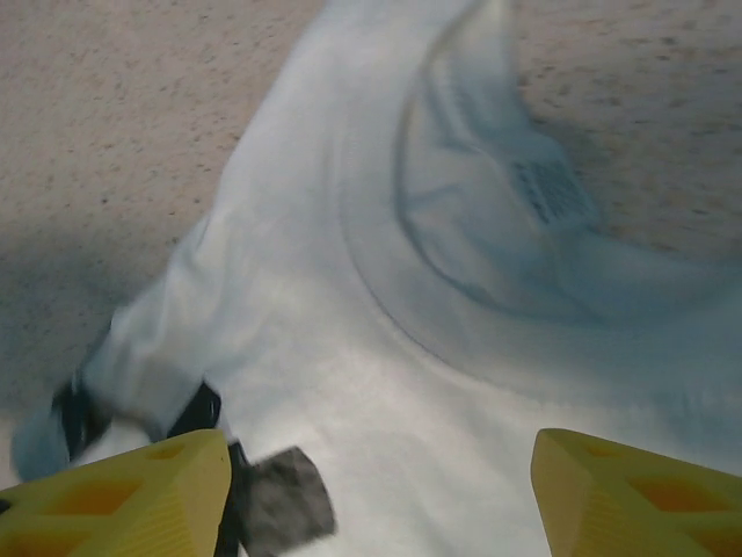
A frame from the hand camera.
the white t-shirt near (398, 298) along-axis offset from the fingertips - 0.088 m
